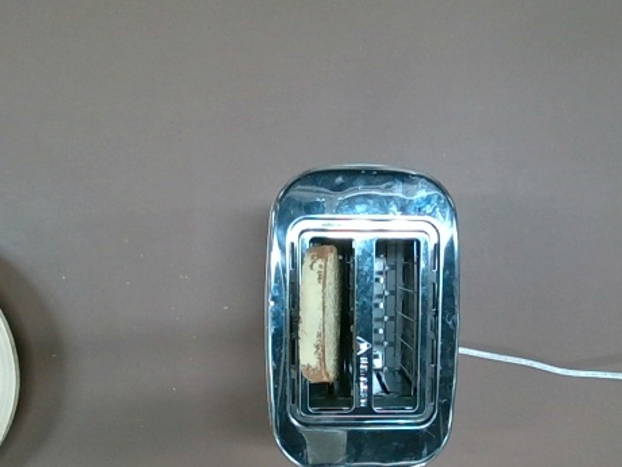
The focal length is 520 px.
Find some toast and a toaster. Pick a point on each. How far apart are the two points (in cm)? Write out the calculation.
Toast: pixel (320, 315), depth ≈ 39.8 cm
Toaster: pixel (364, 231), depth ≈ 40.7 cm
Gap across the image ≈ 7.3 cm
Depth gap = 40.7 - 39.8 = 0.9 cm
Straight-line distance = sqrt(gap across the image^2 + depth gap^2) = sqrt(7.3^2 + 0.9^2) = 7.4 cm
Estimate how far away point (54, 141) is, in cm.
56.3
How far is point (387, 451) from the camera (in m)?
0.420
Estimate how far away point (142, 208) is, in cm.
57.3
